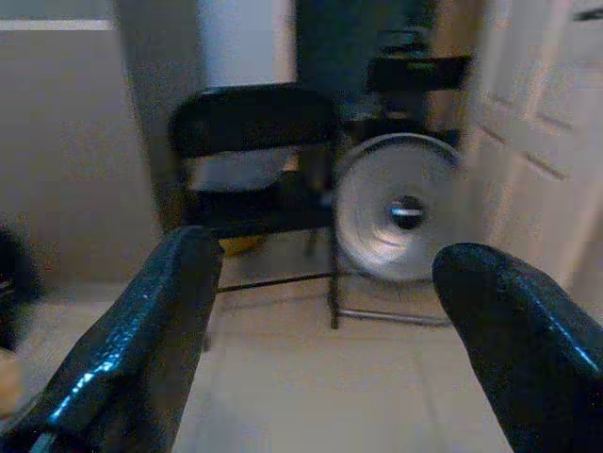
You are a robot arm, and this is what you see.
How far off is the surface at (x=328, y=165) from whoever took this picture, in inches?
38.4 inches
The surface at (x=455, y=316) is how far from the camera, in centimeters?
10.2 centimeters
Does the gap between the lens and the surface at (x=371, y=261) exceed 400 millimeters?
yes
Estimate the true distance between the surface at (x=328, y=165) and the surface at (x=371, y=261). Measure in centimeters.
29.4 centimeters
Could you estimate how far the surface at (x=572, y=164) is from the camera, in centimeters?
86.0 centimeters
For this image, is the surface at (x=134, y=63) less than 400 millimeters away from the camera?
no
